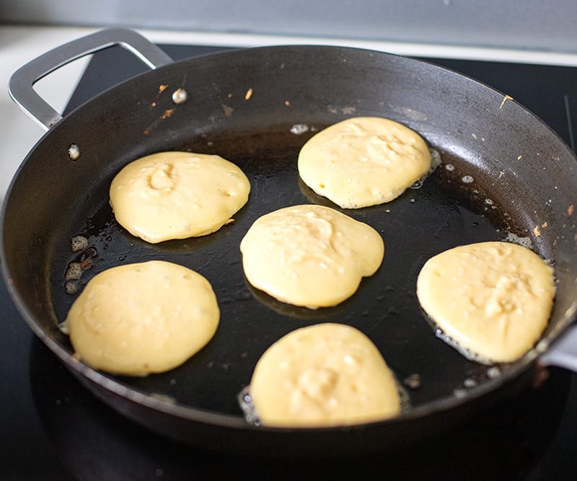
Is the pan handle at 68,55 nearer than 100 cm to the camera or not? Yes.
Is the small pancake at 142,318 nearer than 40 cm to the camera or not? No.
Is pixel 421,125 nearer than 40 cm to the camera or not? No.
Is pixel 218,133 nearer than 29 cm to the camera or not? No.
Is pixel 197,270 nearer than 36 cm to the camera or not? No.
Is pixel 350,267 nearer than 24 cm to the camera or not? No.
